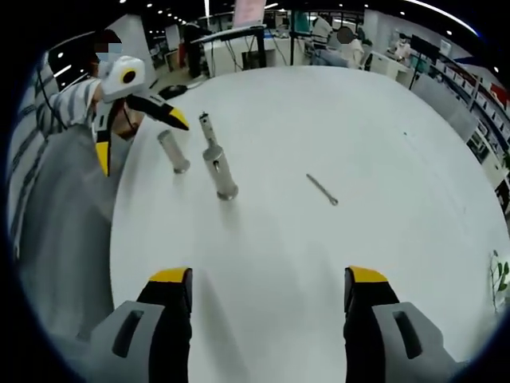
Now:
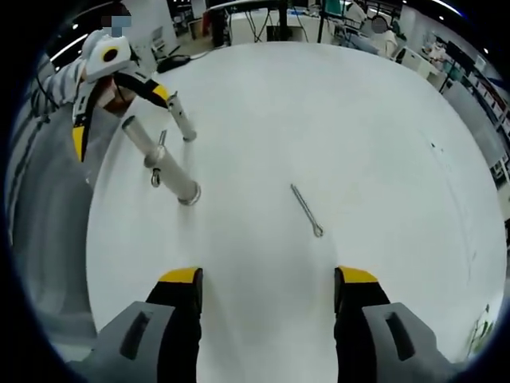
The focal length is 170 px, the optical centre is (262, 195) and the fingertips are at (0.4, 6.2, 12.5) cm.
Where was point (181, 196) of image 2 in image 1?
[221, 191]
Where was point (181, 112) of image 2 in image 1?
[211, 128]
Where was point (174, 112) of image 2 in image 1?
[206, 128]
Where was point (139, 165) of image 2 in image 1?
[169, 174]
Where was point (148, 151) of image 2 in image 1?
[177, 161]
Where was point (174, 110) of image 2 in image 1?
[206, 126]
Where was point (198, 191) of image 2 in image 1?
[236, 188]
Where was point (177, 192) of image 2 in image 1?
[217, 187]
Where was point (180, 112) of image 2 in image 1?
[211, 128]
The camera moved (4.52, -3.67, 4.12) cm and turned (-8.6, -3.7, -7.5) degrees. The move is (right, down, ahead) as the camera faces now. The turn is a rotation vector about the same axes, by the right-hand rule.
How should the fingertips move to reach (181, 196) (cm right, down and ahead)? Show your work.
Same point in image 1: (221, 191)
Lens distortion: too large to triangulate
Estimated depth ≈ 13.9 cm
Right of the camera ≈ -7.3 cm
Down from the camera ≈ 0.1 cm
From the fingertips = (right, down, depth) - fingertips = (-7.3, 0.1, 13.9) - (0.4, 6.2, 12.5) = (-7.7, -6.1, 1.4) cm
Would the fingertips close on that exact spot? no
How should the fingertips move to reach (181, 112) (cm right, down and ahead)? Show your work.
Same point in image 1: (211, 128)
Lens distortion: too large to triangulate
Estimated depth ≈ 14.7 cm
Right of the camera ≈ -8.5 cm
Down from the camera ≈ -8.7 cm
From the fingertips = (right, down, depth) - fingertips = (-8.5, -8.7, 14.7) - (0.4, 6.2, 12.5) = (-8.9, -14.9, 2.2) cm
Would the fingertips close on that exact spot? no
